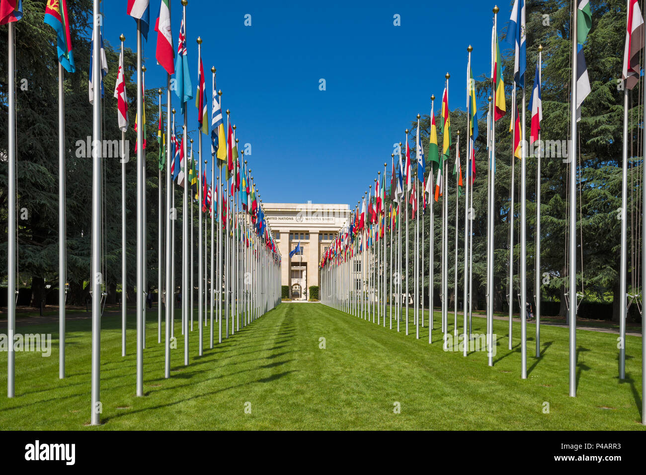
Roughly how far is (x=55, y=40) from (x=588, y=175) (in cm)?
2755

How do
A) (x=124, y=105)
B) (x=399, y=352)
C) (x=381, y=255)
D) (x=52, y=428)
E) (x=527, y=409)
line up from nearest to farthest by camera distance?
1. (x=52, y=428)
2. (x=527, y=409)
3. (x=124, y=105)
4. (x=399, y=352)
5. (x=381, y=255)

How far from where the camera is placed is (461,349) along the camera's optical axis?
742 inches

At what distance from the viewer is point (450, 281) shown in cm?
4662

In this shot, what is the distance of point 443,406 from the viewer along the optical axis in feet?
31.7

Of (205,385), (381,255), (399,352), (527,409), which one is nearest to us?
(527,409)

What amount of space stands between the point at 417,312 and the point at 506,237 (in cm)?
1840

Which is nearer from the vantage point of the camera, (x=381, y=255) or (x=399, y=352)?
(x=399, y=352)

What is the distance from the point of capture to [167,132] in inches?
570

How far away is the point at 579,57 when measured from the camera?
10859 millimetres

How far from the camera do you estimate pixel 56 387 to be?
11008 millimetres

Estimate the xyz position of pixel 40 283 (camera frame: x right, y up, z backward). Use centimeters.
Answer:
(-1939, -319, -3650)

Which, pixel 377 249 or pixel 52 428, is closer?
pixel 52 428

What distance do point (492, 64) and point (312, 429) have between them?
1108cm

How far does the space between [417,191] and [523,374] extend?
39.2 ft

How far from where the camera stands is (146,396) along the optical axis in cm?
1036

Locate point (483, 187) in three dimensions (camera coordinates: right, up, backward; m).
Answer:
(11.44, 3.60, -37.91)

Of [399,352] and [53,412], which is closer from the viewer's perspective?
[53,412]

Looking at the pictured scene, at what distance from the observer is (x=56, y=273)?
32.2 m

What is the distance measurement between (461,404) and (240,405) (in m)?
4.08

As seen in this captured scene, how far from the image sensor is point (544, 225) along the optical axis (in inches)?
1154

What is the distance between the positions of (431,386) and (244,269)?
22.8 meters

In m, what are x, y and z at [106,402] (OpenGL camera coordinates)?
(-3.97, -3.02, -9.73)
